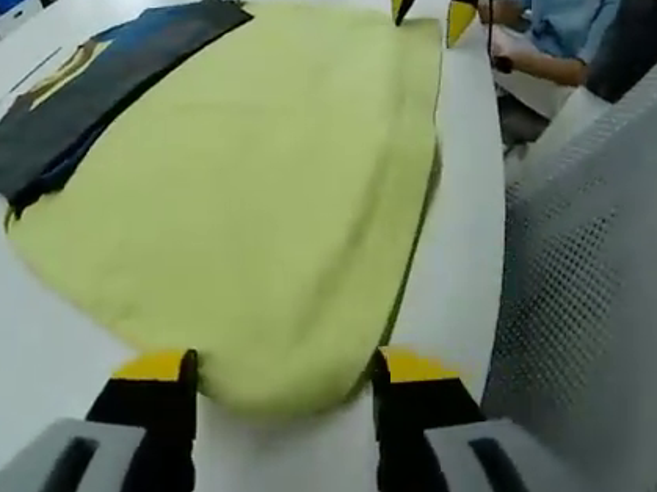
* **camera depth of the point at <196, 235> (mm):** 153
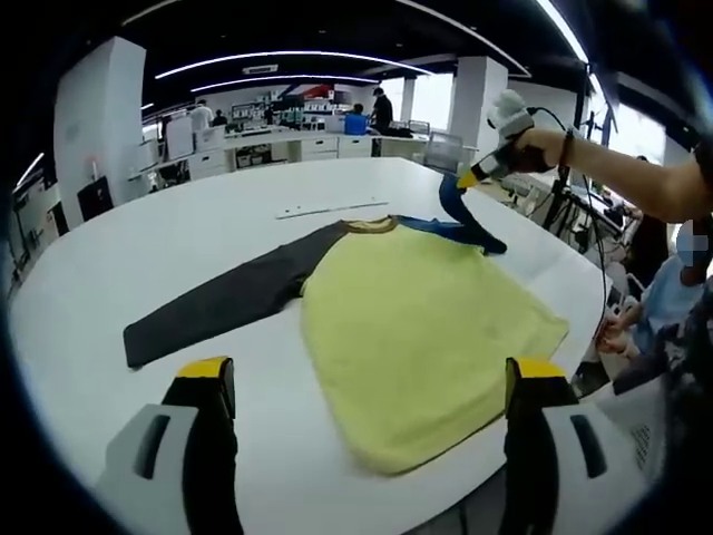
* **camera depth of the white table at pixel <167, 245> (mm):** 384
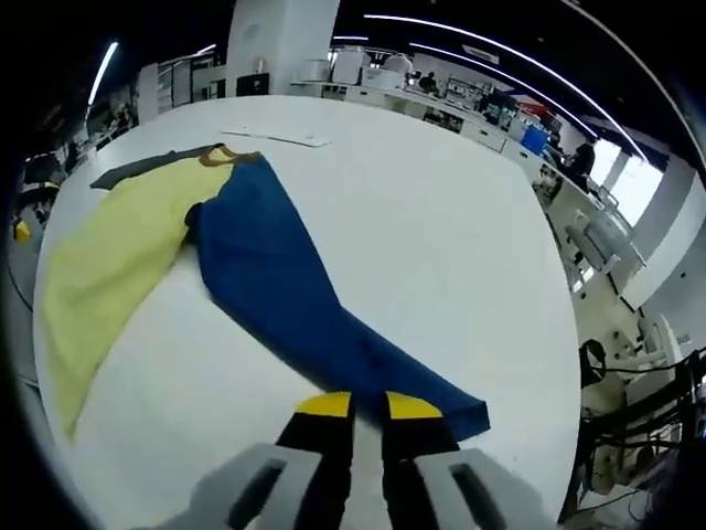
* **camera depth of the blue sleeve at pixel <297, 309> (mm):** 152
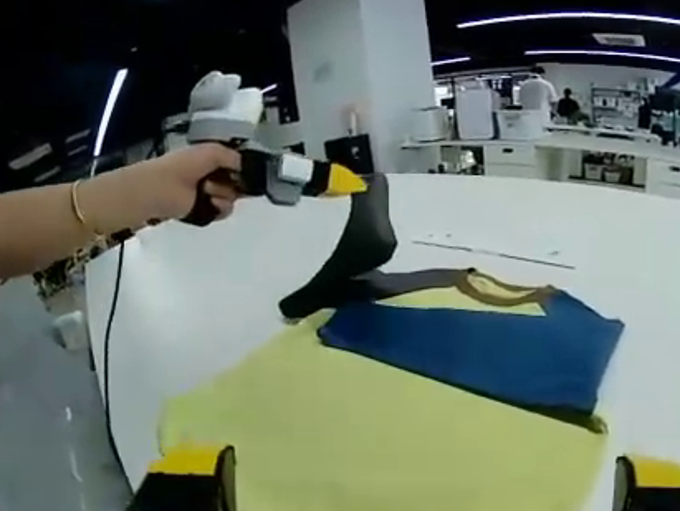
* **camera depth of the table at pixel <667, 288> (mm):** 312
